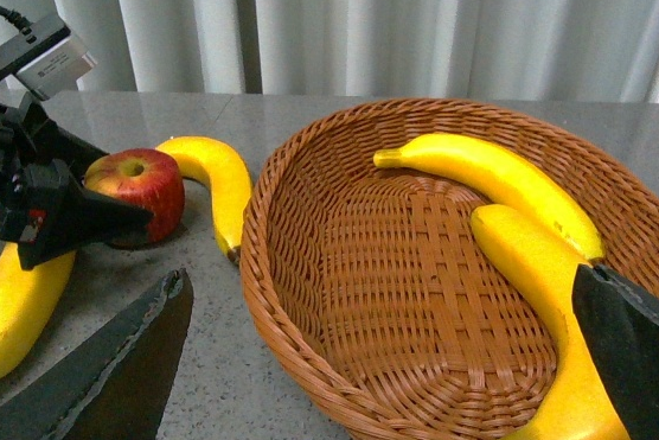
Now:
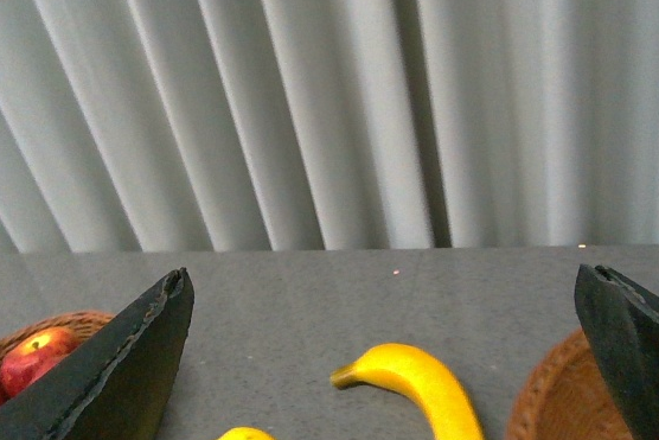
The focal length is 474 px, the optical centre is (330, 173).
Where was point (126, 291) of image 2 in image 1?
out of view
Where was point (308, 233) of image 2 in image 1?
[120, 75]
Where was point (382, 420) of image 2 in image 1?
hidden
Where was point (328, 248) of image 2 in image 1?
[140, 90]
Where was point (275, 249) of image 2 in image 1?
[81, 89]
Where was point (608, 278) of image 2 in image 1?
on the gripper
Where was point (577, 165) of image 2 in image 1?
[374, 20]
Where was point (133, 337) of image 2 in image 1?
on the gripper
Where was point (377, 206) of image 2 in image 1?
[194, 53]
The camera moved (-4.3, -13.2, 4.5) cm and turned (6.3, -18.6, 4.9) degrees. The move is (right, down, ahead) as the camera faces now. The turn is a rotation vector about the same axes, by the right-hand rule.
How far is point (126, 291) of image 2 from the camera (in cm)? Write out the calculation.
Same point in image 1: out of view, so can't triangulate
Estimated depth ≈ 68.5 cm
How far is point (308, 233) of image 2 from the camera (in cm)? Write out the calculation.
Same point in image 1: (120, 75)
Lens distortion: small
Without the rotation = (120, 75) rotated by (-6.3, 18.6, -4.9) degrees = (283, 145)
Parallax in y = 145 - 233 = -88 px
Pixels from centre = 145 - 173 = -28 px
Depth = (focal length × move down - pixels from centre × move ahead) / parallax = (474 × (-13.2) - (-28) × 4.5) / (-88) = (-6256.8 - (-126)) / (-88) = -6130.8 / (-88) = 69.7 cm
